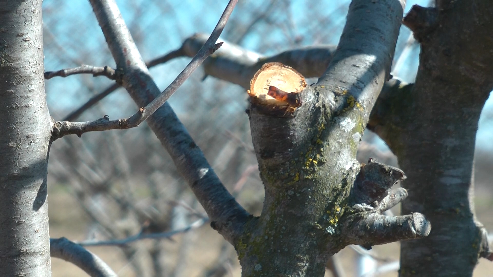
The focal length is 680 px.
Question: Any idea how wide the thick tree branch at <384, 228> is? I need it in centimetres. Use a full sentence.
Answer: A grasp on the thick tree branch at <384, 228> requires a jaw opening of about 2.5 cm.

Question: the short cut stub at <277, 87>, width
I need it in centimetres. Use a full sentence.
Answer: To fit around the short cut stub at <277, 87>, the fingers should spread 4.7 cm.

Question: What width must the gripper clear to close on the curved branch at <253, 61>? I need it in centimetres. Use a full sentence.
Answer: From the image, the width of the curved branch at <253, 61> is estimated at 5.2 cm.

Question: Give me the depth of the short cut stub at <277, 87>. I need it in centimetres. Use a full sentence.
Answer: The range from the camera to the short cut stub at <277, 87> is 60.4 cm.

